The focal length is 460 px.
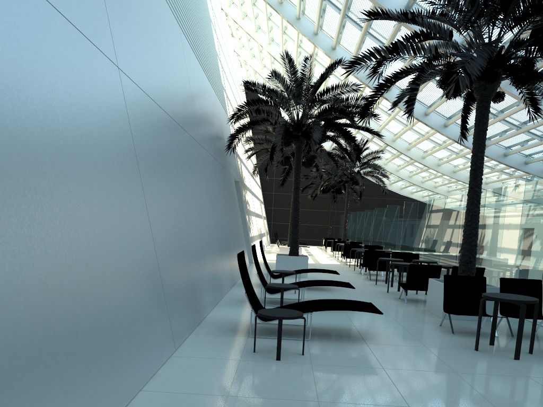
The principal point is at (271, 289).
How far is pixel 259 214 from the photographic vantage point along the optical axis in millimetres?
29155

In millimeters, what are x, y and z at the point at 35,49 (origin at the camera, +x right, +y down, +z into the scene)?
(-1682, -1717, 3299)

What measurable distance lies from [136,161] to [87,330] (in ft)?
8.34

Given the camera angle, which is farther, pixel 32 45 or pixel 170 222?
pixel 170 222

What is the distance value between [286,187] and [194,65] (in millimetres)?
27729

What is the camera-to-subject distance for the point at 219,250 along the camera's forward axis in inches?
407

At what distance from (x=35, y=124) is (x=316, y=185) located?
32679mm

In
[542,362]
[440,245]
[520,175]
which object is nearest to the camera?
[542,362]

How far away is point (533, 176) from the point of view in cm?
815

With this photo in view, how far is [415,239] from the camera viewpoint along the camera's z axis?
54.9ft

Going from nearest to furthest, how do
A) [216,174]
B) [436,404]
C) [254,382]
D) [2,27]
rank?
[2,27] → [436,404] → [254,382] → [216,174]

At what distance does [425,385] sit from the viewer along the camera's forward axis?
15.7 feet

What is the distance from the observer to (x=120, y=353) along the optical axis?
12.8 feet

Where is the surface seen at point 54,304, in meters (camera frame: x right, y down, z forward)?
(-1.40, 0.10, 2.99)

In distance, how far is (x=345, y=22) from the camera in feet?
57.4

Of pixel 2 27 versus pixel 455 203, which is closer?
pixel 2 27

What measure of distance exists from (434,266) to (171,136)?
6145mm

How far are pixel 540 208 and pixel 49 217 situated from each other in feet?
26.7

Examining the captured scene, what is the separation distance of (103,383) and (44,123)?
193cm

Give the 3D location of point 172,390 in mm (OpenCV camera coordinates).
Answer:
(-919, 932, 4273)

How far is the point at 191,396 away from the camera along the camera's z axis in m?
4.15

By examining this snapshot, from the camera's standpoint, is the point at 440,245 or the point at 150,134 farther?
the point at 440,245

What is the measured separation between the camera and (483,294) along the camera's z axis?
20.7 feet
